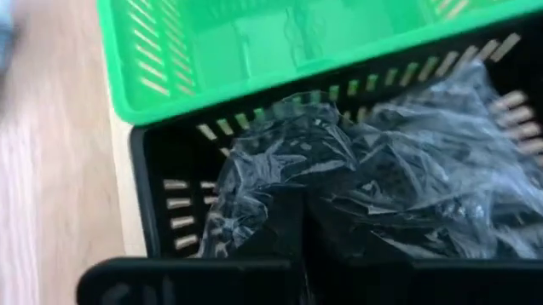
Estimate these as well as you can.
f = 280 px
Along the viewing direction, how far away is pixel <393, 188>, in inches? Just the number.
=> 3.8
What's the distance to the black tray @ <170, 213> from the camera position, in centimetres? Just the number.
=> 8.3
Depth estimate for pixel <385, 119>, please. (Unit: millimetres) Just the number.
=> 105
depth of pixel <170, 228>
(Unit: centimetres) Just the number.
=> 8.1
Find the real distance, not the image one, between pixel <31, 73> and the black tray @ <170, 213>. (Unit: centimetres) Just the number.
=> 10.1
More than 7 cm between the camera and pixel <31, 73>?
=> Yes
